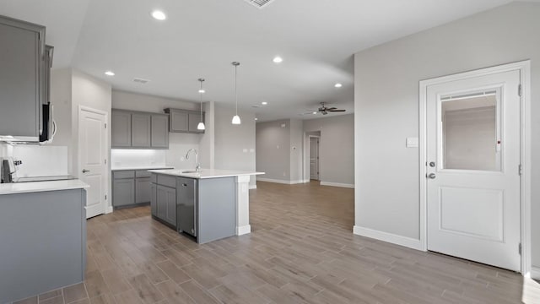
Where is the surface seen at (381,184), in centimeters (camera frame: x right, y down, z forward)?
(158, 46, 355)

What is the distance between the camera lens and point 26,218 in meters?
2.17

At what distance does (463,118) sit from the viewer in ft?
9.73

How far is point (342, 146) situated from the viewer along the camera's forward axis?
955 centimetres

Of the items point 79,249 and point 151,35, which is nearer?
point 79,249

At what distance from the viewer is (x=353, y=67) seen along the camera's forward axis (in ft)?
14.6

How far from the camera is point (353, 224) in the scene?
4.35 meters

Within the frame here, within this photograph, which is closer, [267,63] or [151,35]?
[151,35]

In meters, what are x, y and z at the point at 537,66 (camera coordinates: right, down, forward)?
(2.64, -0.85, 2.49)

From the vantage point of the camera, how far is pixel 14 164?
325 centimetres

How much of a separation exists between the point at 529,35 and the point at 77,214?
4794 millimetres

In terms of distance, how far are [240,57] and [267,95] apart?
8.41ft

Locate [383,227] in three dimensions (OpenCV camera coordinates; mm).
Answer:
(1596, 1062, 3531)

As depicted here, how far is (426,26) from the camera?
3.06m

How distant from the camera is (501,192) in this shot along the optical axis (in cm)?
268

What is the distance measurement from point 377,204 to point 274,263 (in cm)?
174

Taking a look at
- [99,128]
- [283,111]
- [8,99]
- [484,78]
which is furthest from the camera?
[283,111]

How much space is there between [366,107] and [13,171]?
4.56 meters

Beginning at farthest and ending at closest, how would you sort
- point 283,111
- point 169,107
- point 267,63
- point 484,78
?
point 283,111 > point 169,107 > point 267,63 > point 484,78

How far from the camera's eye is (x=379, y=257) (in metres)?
2.99

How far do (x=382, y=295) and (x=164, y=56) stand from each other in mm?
4172

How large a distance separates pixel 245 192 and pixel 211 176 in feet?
2.31

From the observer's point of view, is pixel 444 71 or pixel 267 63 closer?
pixel 444 71
